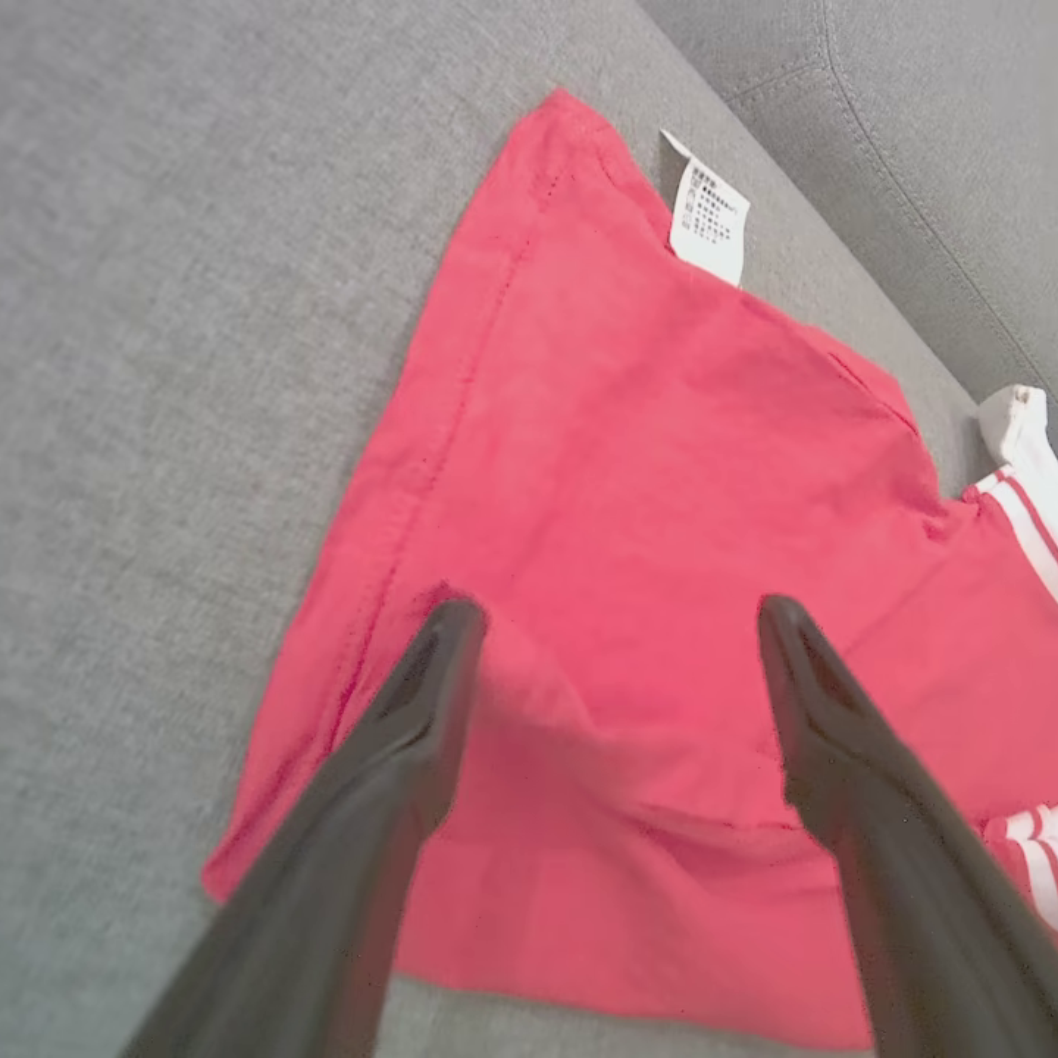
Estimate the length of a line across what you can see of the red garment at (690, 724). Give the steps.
True span ≈ 20.8 cm
Edge pixels: (573, 1004), (849, 350)
Span in pixels = sqrt((849 - 573)^2 + (1004 - 350)^2) = 710 px
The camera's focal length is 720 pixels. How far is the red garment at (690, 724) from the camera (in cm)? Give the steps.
Depth = focal length * true span / span in pixels = 720 * 20.8 / 710 = 21.1 cm
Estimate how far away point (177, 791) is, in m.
0.130
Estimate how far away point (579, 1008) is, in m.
0.178
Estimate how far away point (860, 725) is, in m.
0.082
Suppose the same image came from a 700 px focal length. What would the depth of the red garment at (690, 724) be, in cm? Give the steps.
Depth = focal length * true span / span in pixels = 700 * 20.8 / 710 = 20.5 cm
